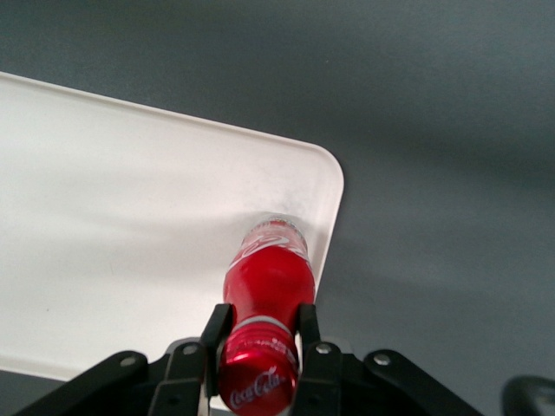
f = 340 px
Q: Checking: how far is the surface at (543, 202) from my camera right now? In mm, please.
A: 313 mm
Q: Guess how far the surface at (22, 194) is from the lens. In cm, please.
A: 29.3 cm
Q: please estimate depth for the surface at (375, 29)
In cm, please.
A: 28.4 cm
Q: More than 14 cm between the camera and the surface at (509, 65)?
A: yes
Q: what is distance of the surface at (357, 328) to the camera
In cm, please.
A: 32.6 cm
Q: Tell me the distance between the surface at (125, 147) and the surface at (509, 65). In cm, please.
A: 34.6 cm
